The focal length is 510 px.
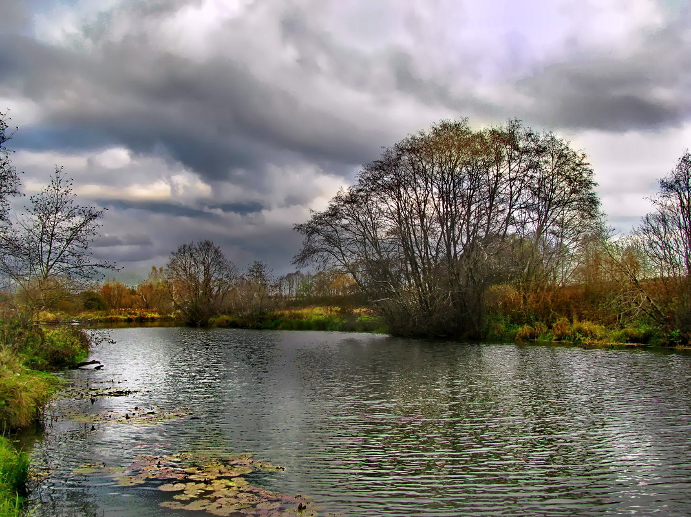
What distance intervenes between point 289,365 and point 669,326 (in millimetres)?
19291

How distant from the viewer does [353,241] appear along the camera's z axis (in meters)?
40.1

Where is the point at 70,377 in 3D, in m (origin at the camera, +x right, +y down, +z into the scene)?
(-9.80, 4.26, 18.20)

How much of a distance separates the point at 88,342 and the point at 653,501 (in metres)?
25.0

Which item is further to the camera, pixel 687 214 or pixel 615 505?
pixel 687 214

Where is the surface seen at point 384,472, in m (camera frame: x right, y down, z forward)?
(0.59, 3.21, 7.64)

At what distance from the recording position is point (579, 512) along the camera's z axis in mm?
6113

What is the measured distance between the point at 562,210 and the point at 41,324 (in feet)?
114

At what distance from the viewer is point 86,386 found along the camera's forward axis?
53.3 feet

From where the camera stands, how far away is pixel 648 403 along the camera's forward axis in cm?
1240

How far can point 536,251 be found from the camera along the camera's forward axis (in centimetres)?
3644

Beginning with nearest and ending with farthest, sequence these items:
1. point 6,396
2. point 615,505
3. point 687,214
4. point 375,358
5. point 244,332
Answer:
point 615,505
point 6,396
point 375,358
point 687,214
point 244,332

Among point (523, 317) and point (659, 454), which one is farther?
point (523, 317)

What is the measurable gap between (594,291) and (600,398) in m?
20.7

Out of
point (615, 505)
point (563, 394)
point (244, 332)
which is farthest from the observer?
point (244, 332)

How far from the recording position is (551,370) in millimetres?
18703

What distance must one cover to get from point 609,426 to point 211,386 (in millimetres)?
11651

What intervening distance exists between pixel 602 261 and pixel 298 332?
30427mm

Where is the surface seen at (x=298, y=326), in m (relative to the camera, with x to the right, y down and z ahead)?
(-5.27, 7.66, 57.03)

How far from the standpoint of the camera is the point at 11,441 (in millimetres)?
9516

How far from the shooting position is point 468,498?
6.58 metres

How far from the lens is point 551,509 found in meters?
6.20

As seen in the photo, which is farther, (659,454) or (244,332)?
(244,332)
